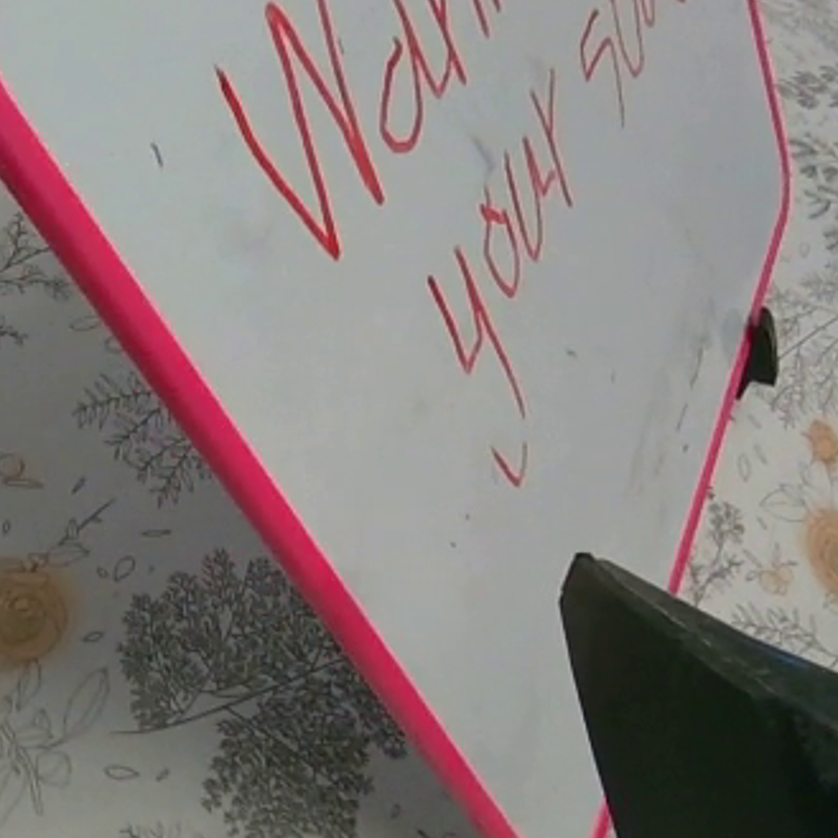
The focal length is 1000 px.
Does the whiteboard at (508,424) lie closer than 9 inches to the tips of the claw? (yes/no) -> Yes.
